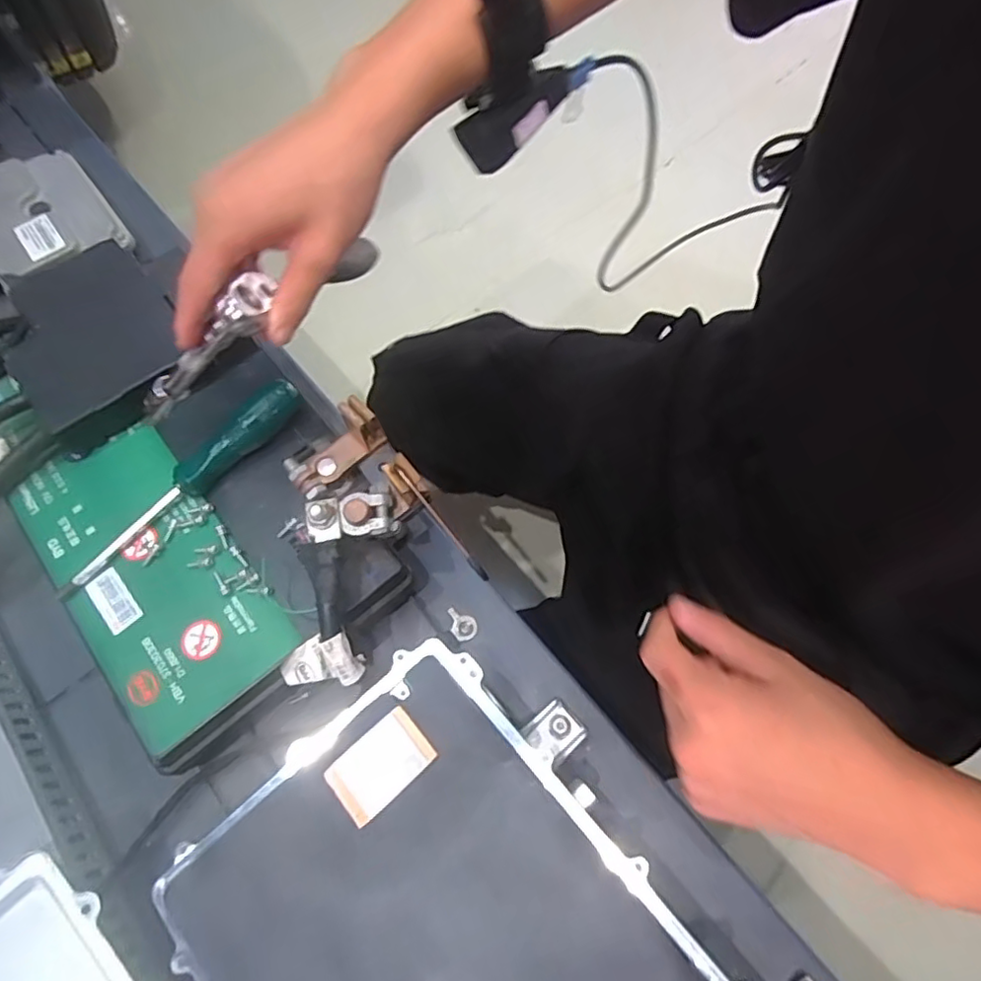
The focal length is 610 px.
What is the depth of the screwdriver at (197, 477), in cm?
40.3
